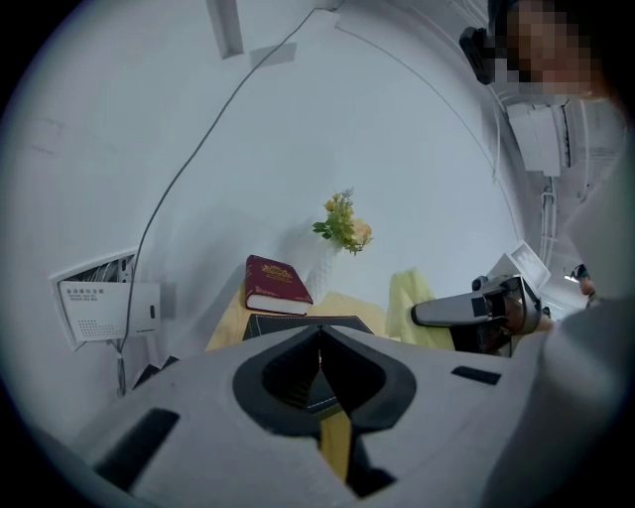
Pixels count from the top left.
The image puts pixel (x=190, y=193) at a depth of 40.9 cm.
The image puts pixel (x=218, y=180) at a depth of 42.8 cm.
The image puts pixel (x=284, y=247) at a depth of 53.7 cm.
The image puts pixel (x=251, y=317) at a depth of 16.3 cm.
The image puts pixel (x=405, y=201) at a depth of 59.3 cm.
The image puts pixel (x=241, y=299) at a depth of 32.0 cm.
